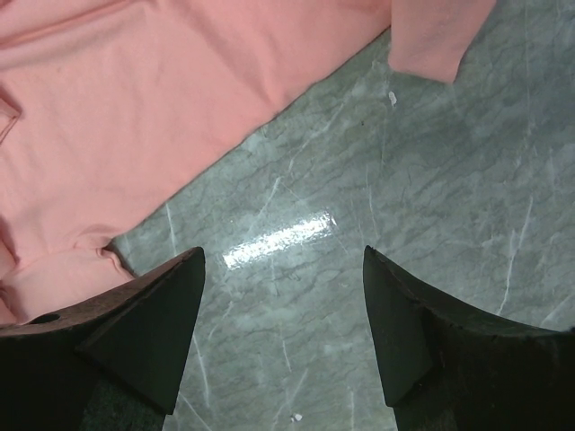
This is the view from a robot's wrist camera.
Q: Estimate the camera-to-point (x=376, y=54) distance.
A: 19.4 cm
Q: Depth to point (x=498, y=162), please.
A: 20.1 cm
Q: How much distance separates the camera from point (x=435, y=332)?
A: 7.2 cm
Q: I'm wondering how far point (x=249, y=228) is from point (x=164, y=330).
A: 14.3 cm
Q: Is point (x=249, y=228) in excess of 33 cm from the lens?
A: no
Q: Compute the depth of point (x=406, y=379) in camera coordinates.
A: 9.0 cm
